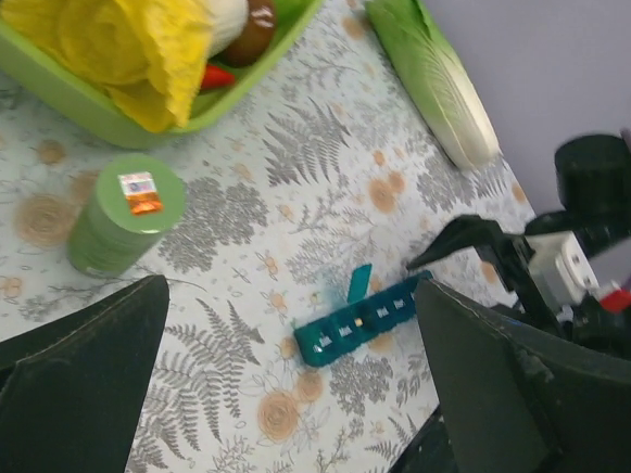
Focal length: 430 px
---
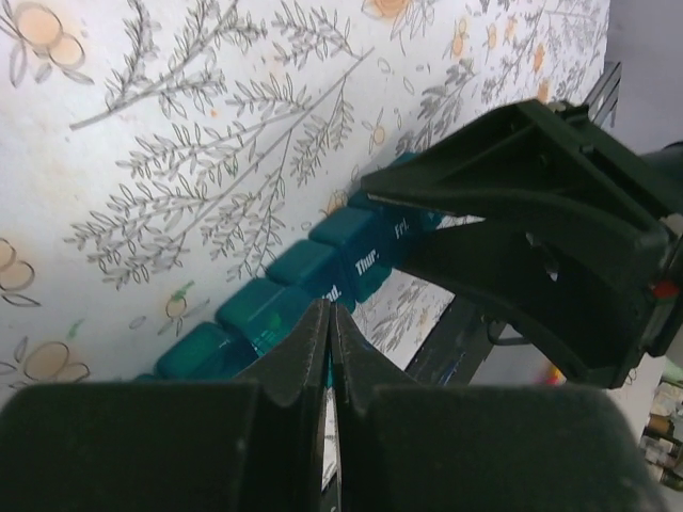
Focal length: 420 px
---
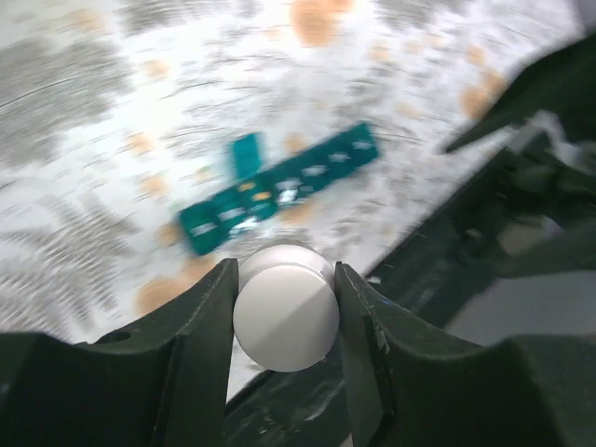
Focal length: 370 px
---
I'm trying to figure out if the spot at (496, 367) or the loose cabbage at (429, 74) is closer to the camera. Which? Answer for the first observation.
the spot at (496, 367)
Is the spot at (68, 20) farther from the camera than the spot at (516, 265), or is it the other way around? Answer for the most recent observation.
the spot at (68, 20)
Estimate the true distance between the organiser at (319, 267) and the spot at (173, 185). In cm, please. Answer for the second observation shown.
roughly 6.5 cm
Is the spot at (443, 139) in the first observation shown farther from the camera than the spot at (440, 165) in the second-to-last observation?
yes
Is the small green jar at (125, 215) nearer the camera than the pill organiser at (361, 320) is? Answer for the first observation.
yes
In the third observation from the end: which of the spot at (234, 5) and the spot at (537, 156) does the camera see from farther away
the spot at (537, 156)
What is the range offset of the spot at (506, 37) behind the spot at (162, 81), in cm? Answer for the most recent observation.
roughly 15.0 cm
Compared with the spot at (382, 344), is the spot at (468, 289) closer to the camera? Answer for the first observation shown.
no
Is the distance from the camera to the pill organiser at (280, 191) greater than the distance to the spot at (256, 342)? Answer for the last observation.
yes
